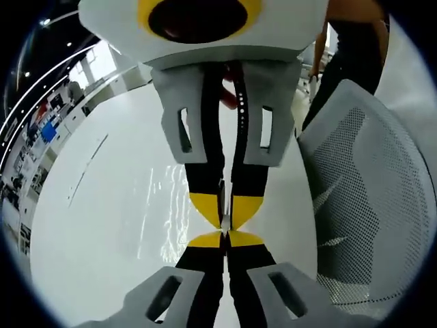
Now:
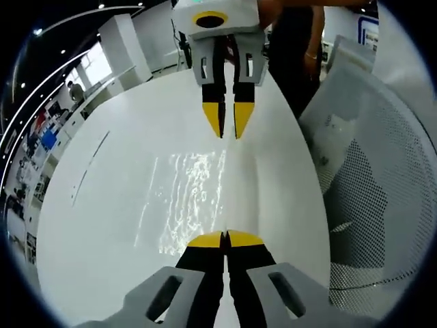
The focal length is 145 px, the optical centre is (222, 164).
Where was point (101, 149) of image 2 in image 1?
[100, 151]
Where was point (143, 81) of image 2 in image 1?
[146, 82]
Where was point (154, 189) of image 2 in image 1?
[153, 200]
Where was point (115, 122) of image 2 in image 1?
[115, 124]
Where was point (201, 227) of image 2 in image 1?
hidden
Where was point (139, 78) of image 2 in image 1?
[143, 79]
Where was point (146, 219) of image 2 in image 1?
[144, 228]
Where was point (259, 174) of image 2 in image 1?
hidden
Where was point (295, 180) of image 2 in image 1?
[290, 199]
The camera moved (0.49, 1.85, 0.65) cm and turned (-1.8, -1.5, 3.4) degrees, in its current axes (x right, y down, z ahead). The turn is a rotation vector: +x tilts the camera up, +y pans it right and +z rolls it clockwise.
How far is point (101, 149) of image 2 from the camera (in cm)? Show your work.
Same point in image 1: (100, 151)
Lens distortion: too large to triangulate
Estimated depth ~ 34.2 cm
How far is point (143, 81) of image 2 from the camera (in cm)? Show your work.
Same point in image 1: (146, 82)
Lens distortion: too large to triangulate
Estimated depth ~ 307.4 cm
